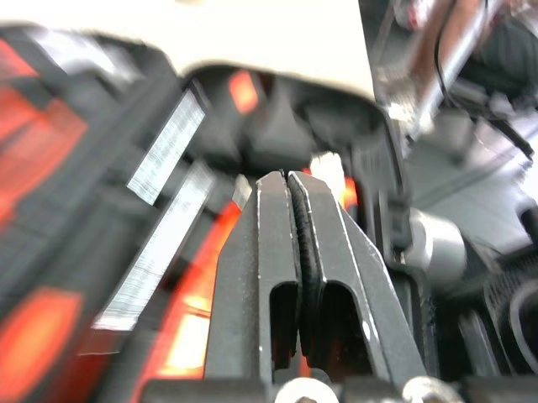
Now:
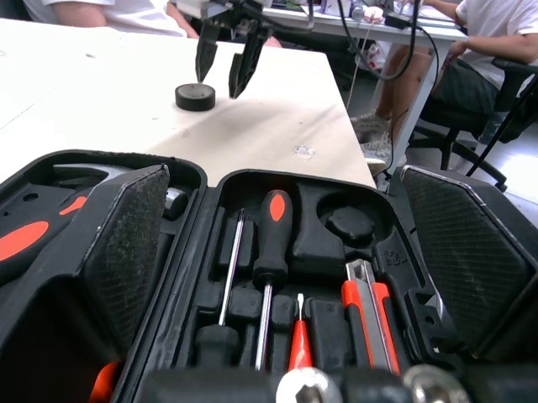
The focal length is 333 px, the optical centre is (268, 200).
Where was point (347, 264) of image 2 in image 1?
[313, 155]
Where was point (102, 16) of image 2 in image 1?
out of view
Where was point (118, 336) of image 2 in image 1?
on the gripper
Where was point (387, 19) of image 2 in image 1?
out of view
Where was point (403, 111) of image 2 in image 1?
[438, 71]
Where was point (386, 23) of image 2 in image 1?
out of view
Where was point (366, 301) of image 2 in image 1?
hidden
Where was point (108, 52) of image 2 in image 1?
out of view
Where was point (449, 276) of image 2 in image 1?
on the gripper
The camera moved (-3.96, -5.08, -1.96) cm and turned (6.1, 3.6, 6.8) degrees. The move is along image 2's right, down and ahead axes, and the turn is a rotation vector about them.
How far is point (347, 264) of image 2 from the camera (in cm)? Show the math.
Same point in image 1: (313, 155)
Lens distortion: small
Without the rotation = (313, 155) rotated by (-6.1, -3.6, -6.8) degrees = (288, 187)
Shift in y = 187 - 264 = -77 px
Pixels from centre = 187 - 200 = -13 px
Depth = (focal length × move down - pixels from centre × move ahead) / shift = (333 × (-5.08) - (-13) × (-1.96)) / (-77) = (-1691.64 - 25.48) / (-77) = -1717.12 / (-77) = 22.3 cm
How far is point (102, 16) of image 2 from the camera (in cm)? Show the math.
Same point in image 1: out of view, so can't triangulate
Depth by eye ≈ 83.2 cm
